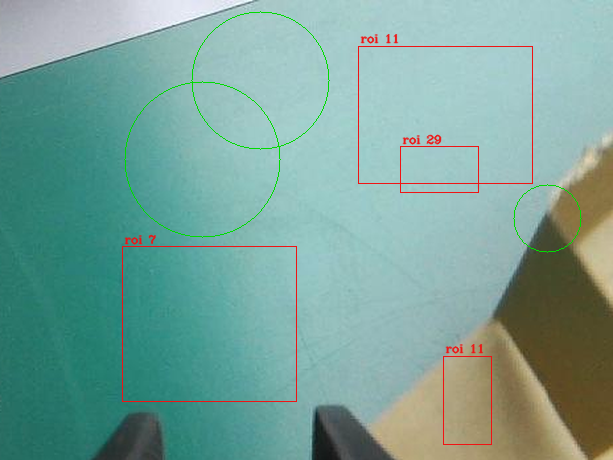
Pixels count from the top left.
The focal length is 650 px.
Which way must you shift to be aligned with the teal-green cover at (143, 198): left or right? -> It's left for the teal-green cover at (143, 198).
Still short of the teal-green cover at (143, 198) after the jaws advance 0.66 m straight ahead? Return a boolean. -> False
